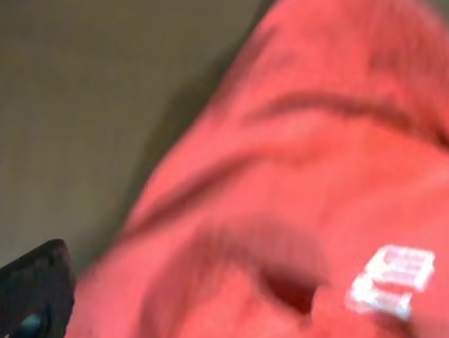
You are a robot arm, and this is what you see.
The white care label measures 1.5 inches across.
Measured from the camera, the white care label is 10.9 inches away.
